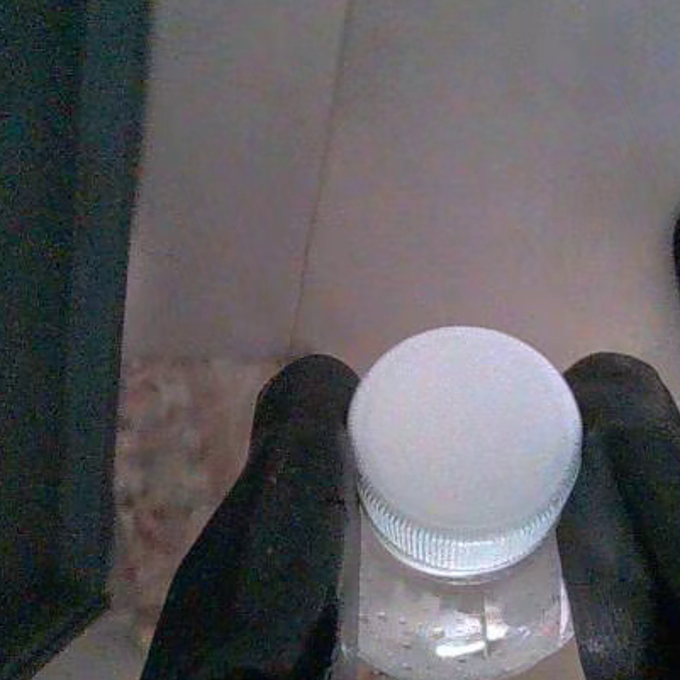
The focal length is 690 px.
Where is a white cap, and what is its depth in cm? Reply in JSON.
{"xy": [463, 416], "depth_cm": 8.1}
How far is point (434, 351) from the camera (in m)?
0.086
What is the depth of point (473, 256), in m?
0.632
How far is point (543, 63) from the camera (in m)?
0.578
